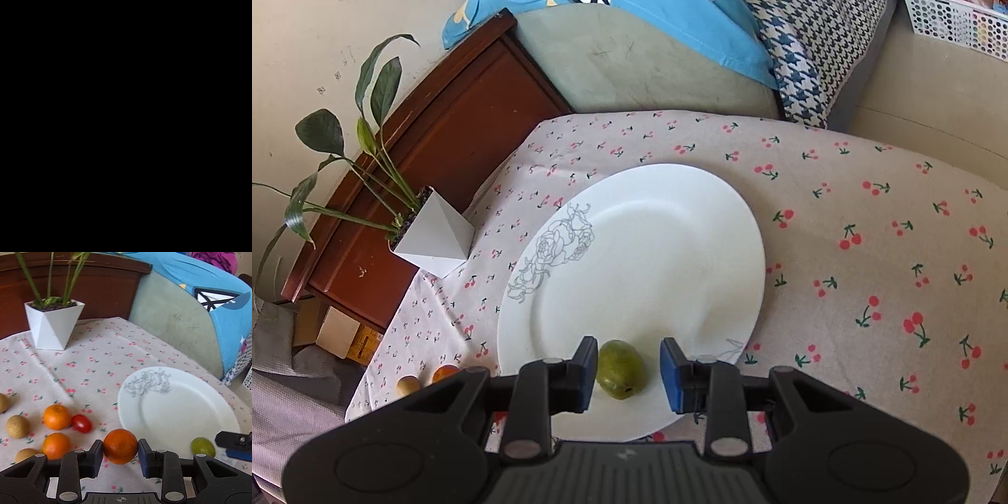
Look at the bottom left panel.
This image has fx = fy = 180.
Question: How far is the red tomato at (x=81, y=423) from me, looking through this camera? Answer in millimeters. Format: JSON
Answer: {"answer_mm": 201}

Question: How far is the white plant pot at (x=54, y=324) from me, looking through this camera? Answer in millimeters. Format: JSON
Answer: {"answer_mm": 265}

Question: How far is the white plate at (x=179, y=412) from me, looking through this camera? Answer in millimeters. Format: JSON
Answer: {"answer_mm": 263}

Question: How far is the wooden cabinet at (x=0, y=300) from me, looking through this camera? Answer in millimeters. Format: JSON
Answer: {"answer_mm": 239}

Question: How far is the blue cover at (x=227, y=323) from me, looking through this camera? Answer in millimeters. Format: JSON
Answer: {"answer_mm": 328}

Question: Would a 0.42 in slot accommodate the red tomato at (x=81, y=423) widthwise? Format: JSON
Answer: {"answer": false}

